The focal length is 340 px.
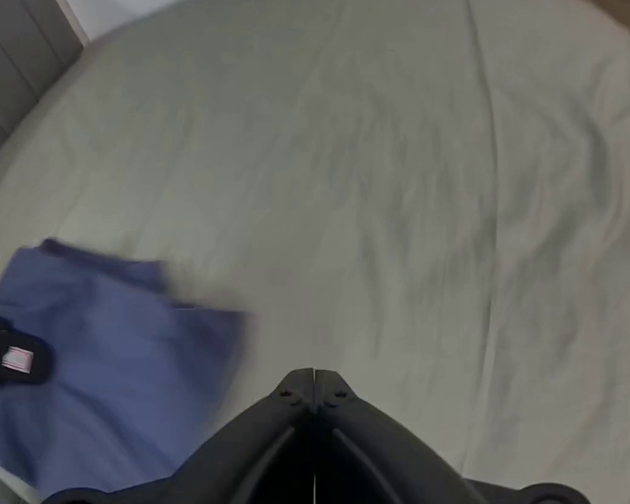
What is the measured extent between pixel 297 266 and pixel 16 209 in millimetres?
510

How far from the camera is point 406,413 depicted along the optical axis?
202 mm

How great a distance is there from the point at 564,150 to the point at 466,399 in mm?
257

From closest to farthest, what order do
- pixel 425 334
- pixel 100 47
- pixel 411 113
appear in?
1. pixel 425 334
2. pixel 411 113
3. pixel 100 47

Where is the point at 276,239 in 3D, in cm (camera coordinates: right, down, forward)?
(-3.2, -1.1, 28.7)

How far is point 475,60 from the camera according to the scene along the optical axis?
1.200 feet

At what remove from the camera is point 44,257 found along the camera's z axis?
32.8cm

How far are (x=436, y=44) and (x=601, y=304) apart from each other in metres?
0.387

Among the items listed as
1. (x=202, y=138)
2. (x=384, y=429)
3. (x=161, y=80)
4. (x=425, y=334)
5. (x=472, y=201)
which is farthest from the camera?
(x=161, y=80)

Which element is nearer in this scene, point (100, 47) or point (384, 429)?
point (384, 429)

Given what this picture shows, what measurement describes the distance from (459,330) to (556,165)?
19.2 cm

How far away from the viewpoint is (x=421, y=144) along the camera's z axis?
30.9 cm

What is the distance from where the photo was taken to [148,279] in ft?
0.950

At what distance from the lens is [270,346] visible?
0.793 feet

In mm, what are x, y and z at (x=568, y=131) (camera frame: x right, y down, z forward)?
(270, -123, 283)

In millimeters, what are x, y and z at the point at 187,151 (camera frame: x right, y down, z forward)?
(-151, -119, 377)

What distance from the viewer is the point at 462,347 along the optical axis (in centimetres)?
21.4

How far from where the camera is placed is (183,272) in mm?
289

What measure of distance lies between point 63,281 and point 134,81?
43.5cm

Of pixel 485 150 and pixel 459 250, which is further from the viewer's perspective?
pixel 485 150

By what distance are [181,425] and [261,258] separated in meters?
0.146

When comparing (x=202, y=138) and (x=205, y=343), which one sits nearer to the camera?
(x=205, y=343)

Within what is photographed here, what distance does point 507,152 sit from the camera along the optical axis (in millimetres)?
285
